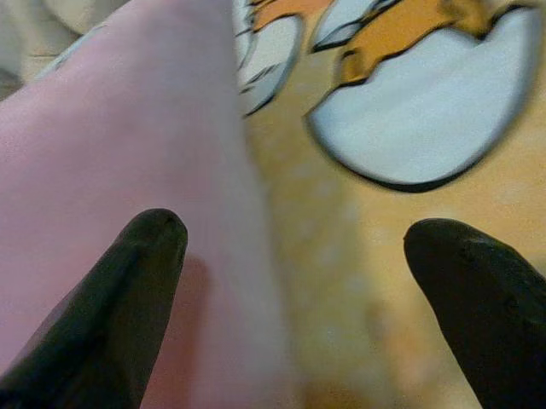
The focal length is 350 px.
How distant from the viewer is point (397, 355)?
0.148 metres

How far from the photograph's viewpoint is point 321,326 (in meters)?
0.172

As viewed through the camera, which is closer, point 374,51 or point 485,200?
point 485,200

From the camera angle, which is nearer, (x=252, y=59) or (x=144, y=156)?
(x=144, y=156)

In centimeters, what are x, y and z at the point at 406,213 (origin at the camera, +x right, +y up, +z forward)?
(6.8, -0.6, 17.6)

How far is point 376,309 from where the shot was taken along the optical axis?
0.530ft

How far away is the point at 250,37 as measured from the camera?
1.295 ft

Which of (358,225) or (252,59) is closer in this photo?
(358,225)

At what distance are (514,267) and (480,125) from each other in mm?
131

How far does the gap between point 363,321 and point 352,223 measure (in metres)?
0.053

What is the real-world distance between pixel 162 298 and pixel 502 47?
0.704 ft

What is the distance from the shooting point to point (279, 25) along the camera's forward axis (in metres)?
0.365

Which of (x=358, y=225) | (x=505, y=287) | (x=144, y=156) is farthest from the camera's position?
(x=358, y=225)

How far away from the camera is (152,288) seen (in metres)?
0.076

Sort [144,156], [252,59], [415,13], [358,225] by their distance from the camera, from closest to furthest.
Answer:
[144,156]
[358,225]
[415,13]
[252,59]

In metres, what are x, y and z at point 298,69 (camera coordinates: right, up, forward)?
(0.022, 0.115, 0.299)

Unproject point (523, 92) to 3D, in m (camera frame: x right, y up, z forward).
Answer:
(0.124, 0.054, 0.170)

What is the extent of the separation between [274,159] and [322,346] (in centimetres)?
13.7

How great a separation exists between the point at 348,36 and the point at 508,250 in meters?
0.249

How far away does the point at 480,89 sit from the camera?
185 mm

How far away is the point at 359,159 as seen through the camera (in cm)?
20.9

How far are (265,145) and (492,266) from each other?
216 millimetres

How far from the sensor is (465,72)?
0.195 metres
